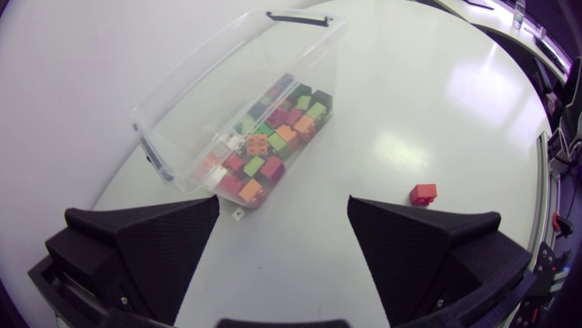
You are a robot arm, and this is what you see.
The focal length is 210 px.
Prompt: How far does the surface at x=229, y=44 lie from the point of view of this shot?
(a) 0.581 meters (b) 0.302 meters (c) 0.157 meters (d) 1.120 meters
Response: (b)

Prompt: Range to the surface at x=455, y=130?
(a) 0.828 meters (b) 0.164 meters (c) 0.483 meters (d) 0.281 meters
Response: (d)

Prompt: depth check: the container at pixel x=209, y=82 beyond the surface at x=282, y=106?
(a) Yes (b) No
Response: (a)

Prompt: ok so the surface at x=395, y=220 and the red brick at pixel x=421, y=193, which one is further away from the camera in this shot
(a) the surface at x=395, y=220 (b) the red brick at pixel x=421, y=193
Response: (b)

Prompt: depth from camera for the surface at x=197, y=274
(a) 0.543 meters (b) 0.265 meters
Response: (b)

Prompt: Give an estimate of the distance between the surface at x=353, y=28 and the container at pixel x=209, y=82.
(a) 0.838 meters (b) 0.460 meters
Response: (b)

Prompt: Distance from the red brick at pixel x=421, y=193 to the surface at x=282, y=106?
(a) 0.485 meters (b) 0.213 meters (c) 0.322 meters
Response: (b)

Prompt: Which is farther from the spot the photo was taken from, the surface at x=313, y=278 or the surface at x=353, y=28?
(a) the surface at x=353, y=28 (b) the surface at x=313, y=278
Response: (a)

